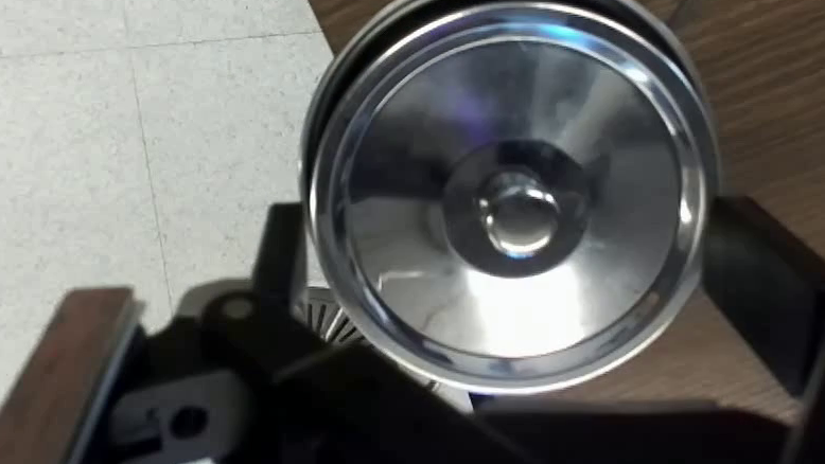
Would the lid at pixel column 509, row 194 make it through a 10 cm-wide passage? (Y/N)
Y
